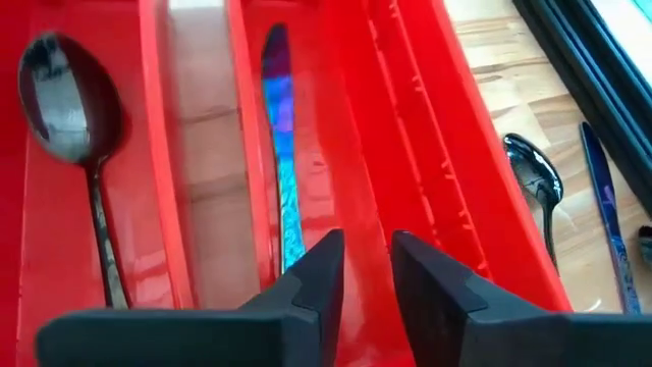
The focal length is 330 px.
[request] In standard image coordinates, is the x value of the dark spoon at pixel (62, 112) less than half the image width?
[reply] Yes
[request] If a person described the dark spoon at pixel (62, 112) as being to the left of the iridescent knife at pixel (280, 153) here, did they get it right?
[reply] Yes
